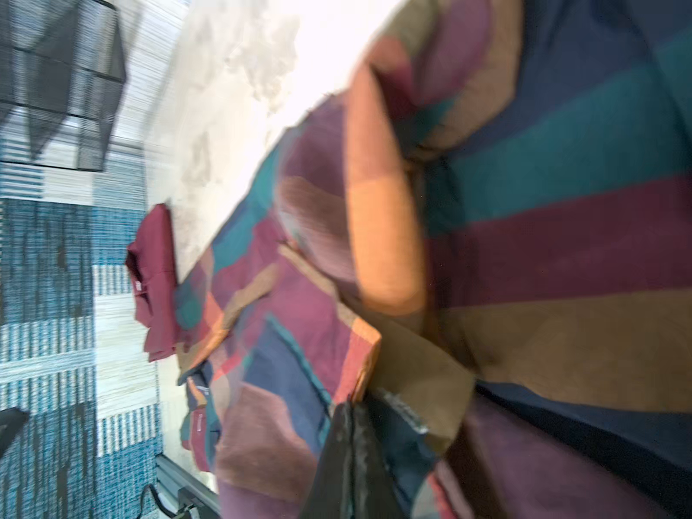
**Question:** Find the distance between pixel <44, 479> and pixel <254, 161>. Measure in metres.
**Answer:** 0.741

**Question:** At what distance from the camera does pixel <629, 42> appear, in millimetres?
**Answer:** 86

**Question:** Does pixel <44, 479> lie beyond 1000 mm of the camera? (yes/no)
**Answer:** No

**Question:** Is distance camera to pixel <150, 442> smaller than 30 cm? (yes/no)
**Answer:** No

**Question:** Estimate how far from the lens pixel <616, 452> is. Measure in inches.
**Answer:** 3.9

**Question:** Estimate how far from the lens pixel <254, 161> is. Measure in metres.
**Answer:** 0.317

